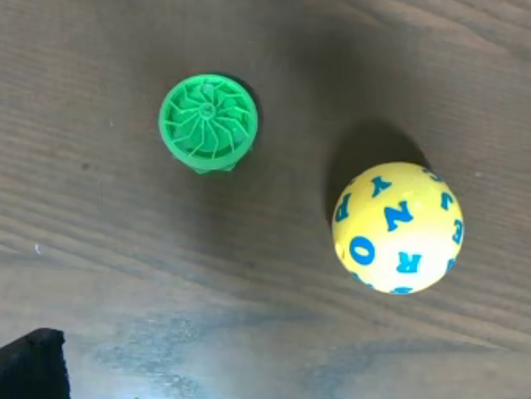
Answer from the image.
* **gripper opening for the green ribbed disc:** 5.2 cm.
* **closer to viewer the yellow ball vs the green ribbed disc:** The yellow ball.
